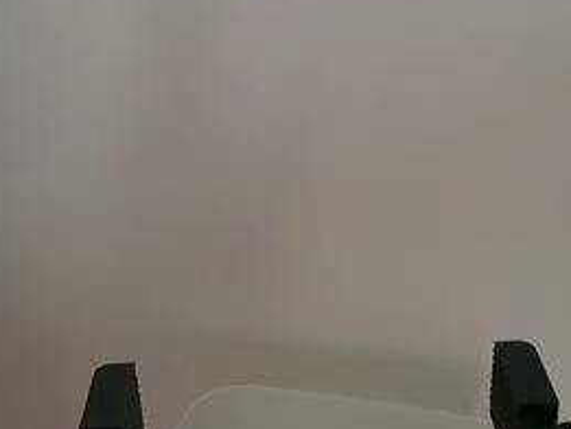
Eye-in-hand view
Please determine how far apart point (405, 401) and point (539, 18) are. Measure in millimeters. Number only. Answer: 243
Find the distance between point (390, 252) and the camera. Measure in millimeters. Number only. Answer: 487
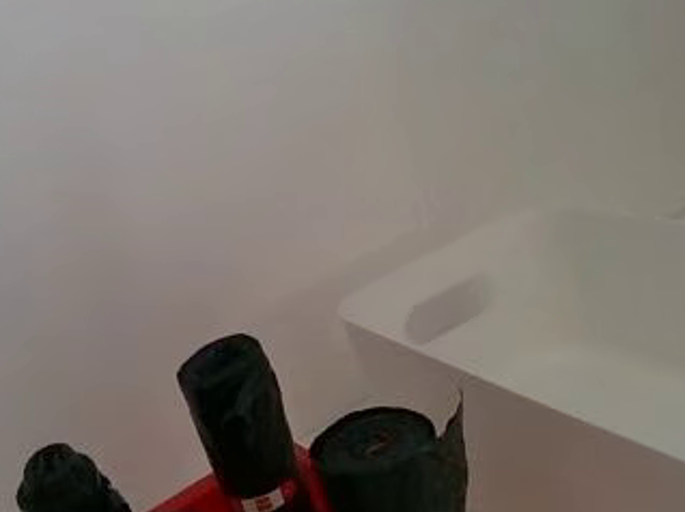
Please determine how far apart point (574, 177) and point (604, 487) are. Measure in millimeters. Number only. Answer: 422
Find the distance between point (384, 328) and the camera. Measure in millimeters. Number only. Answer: 576
